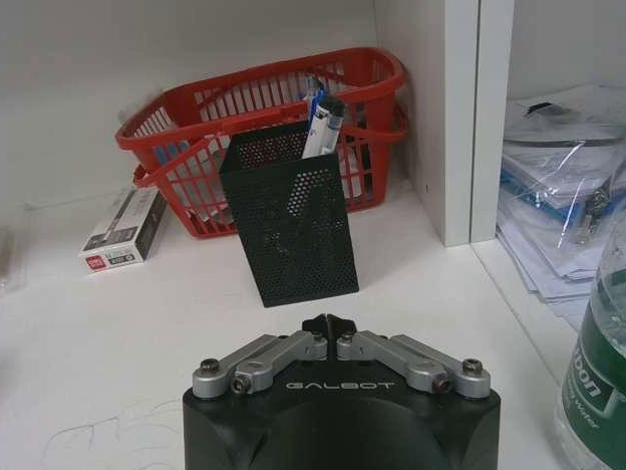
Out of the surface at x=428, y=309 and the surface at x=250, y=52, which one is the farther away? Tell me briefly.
The surface at x=250, y=52 is further away.
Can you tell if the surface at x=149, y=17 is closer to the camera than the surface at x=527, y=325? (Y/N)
N
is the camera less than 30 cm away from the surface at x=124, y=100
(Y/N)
N
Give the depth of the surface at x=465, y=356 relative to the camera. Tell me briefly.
Looks like 22.7 cm.
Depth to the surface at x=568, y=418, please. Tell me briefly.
15.9 cm or so.
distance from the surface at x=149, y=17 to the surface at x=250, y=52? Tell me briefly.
Approximately 11.1 cm.
